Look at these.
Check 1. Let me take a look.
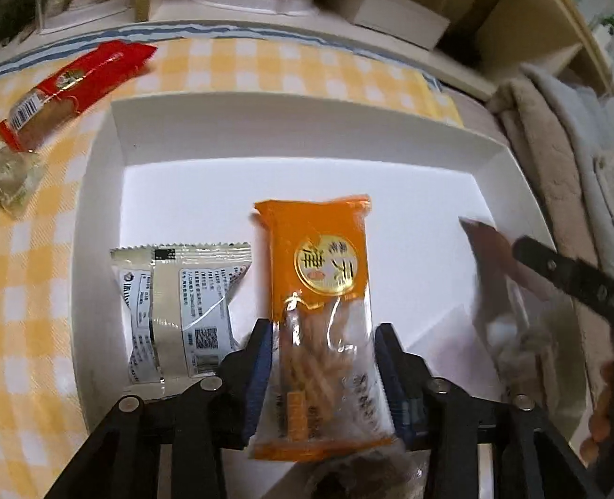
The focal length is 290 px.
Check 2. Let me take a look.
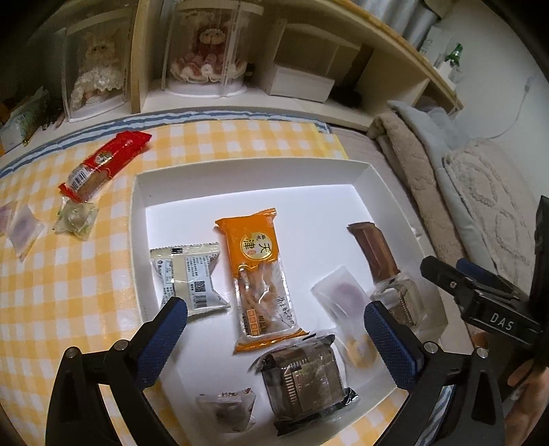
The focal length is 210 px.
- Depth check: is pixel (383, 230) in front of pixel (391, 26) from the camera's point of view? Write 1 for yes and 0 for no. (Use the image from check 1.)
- 1
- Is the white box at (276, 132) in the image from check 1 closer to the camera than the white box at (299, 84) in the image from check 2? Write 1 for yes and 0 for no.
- 1
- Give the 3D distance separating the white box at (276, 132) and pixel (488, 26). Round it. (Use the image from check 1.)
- about 59 cm
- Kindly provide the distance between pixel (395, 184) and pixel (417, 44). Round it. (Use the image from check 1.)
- about 25 cm
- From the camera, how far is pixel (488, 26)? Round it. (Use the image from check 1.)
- about 38 cm
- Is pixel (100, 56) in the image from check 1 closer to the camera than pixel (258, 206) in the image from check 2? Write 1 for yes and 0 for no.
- 1
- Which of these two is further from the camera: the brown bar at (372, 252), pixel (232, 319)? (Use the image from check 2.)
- the brown bar at (372, 252)
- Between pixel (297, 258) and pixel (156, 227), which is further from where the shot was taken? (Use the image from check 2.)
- pixel (297, 258)
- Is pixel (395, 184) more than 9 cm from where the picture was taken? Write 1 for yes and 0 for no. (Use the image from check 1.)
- 1
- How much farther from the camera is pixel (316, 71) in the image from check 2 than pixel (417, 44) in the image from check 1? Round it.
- 10 cm
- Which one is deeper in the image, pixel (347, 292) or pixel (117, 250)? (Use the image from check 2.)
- pixel (347, 292)
